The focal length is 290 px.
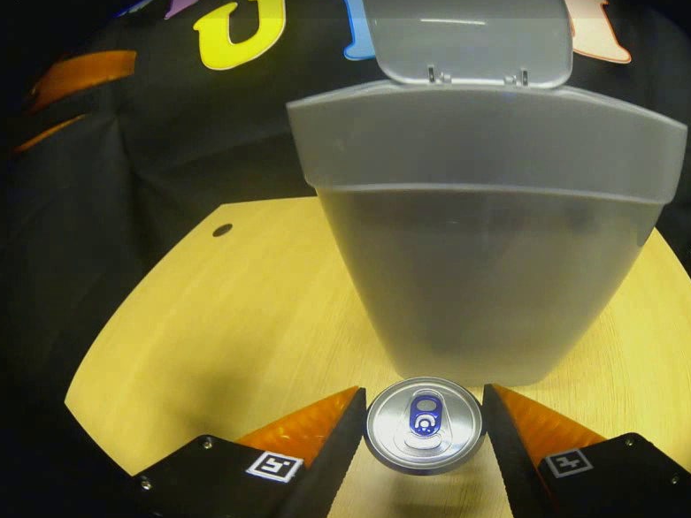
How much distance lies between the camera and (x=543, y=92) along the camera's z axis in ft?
0.188

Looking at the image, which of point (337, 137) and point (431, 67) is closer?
point (337, 137)

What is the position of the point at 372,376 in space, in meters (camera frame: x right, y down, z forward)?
(0.022, 0.134, 0.266)

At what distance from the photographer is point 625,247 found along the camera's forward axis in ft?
0.259

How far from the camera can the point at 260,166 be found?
63.4 centimetres

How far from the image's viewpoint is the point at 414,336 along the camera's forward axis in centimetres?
17.3

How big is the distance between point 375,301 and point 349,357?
6.32 inches

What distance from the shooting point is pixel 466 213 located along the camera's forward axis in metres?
0.096

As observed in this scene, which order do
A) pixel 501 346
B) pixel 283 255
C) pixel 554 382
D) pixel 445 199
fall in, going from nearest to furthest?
pixel 445 199
pixel 501 346
pixel 554 382
pixel 283 255

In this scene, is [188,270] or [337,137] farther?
[188,270]

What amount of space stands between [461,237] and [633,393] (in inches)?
11.52

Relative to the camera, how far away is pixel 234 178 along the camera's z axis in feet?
2.184

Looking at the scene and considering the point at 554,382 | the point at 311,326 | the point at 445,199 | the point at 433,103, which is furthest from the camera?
the point at 311,326

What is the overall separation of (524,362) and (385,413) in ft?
0.423

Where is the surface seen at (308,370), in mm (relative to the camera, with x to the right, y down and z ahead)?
(-47, 136, 289)

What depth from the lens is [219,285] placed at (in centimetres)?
45.4

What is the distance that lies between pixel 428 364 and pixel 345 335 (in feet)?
0.430

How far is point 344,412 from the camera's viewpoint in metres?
0.114

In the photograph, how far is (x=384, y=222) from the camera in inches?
4.44

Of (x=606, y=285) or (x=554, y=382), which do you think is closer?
(x=606, y=285)

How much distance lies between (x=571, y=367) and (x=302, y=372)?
0.955 feet

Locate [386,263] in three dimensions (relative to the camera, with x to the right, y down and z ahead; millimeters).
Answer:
(19, 3, 131)

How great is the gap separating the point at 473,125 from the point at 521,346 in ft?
0.526
